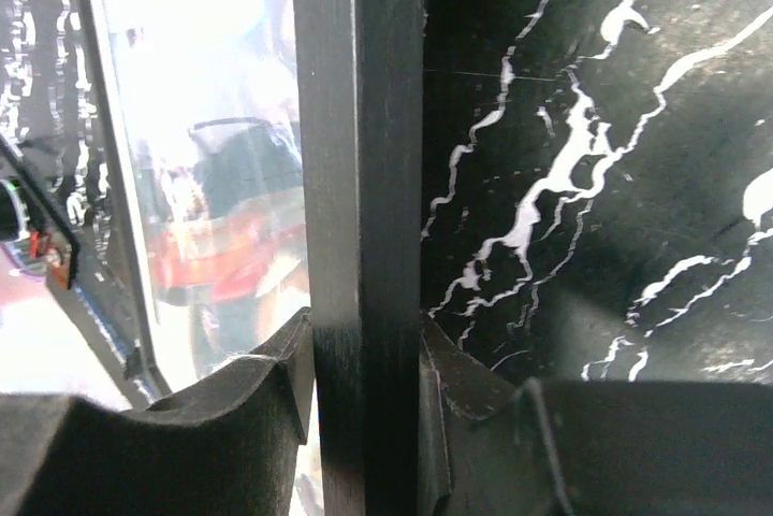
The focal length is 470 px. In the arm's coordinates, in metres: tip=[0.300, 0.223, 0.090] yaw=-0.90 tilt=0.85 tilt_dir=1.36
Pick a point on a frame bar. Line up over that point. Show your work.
Frame bar: pixel (358, 34)
Spot straight below the gripper: (462, 268)
Offset right in the image ≈ 0.023 m, after correcting for the viewing angle (in raw pixels, the point is left of the landing spot)
Offset up in the image ≈ 0.076 m
Image right, in the arm's axes = (cos(yaw), sin(yaw)) = (cos(-0.90), sin(-0.90)) = (0.622, -0.783)
Image up, in the arm's axes = (-sin(yaw), cos(yaw)) = (0.783, 0.622)
Move = offset right × image right + offset up × image up = 0.023 × (0.622, -0.783) + 0.076 × (0.783, 0.622) = (0.074, 0.029) m
Target = tip + move = (0.300, 0.223) + (0.074, 0.029) = (0.374, 0.252) m
Distance to move = √(0.074² + 0.029²) = 0.079 m
Lined up already (within 0.02 m)? 0.079 ≥ 0.02, so no
